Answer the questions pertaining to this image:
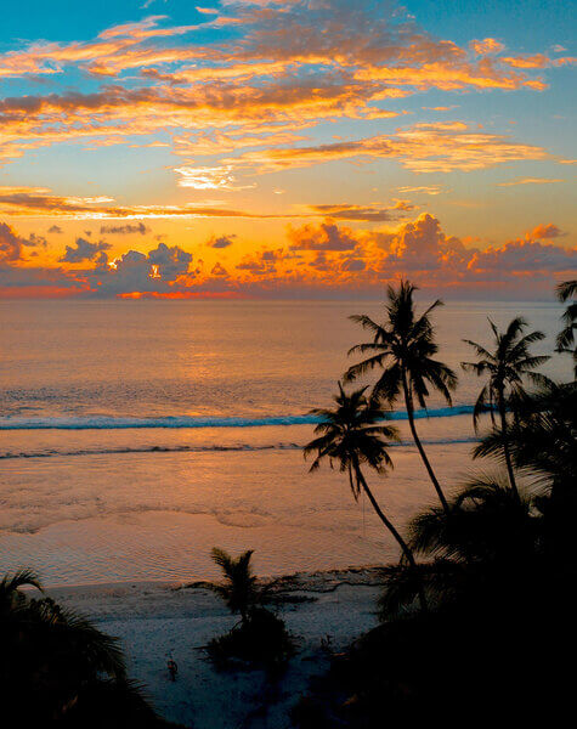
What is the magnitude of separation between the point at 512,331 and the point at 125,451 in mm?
35479

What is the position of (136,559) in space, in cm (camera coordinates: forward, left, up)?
(2755, 753, -967)

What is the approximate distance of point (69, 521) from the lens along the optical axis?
32.5 m

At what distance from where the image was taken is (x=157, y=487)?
39.3 meters

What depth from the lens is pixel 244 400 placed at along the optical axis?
7288cm

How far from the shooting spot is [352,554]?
2838 centimetres

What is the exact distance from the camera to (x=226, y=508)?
35156 mm

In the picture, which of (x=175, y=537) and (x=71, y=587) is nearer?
(x=71, y=587)

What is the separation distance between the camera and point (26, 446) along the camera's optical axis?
50000 mm

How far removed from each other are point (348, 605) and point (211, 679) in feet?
24.8

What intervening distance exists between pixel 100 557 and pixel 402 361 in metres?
17.9

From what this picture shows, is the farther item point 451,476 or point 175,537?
point 451,476

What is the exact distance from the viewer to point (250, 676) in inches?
631

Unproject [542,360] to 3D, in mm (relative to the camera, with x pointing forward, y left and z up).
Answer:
(25672, -11738, 197)

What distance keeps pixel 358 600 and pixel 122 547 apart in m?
13.2

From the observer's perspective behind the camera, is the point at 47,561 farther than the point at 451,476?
No

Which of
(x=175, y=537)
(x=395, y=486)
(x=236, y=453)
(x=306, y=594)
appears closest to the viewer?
(x=306, y=594)

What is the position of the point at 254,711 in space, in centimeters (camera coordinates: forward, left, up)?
(1466, 90, -915)

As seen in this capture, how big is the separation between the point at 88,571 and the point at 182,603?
616 cm

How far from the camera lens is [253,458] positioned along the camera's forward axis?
47500 mm

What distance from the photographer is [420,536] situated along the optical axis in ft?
35.9

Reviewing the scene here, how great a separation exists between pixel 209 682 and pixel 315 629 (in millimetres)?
4796

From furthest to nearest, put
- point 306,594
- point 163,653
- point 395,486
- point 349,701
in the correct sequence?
1. point 395,486
2. point 306,594
3. point 163,653
4. point 349,701
